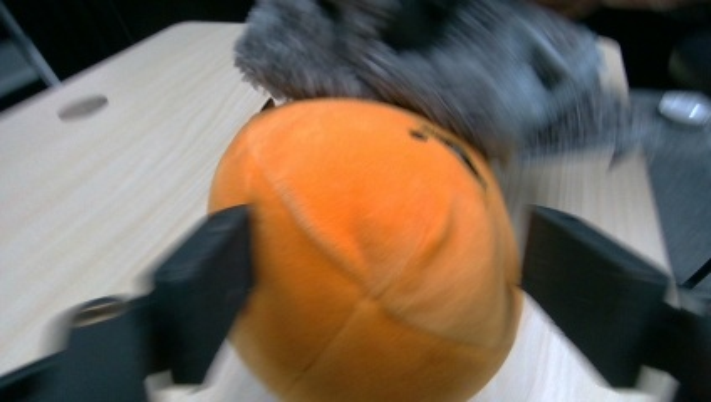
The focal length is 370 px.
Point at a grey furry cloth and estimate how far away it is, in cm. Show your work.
Location: (500, 79)
Endpoints: (249, 79), (597, 79)
Size in pixels = 597 - 249 = 348 px
Real size: about 12.1 cm
Depth = focal length * real size / size in pixels = 370 * 12.1 / 348 = 12.9 cm
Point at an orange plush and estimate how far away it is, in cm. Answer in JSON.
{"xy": [378, 317], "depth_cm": 7.8}
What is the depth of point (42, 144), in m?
0.343
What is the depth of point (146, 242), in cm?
23.9
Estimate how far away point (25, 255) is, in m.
0.242
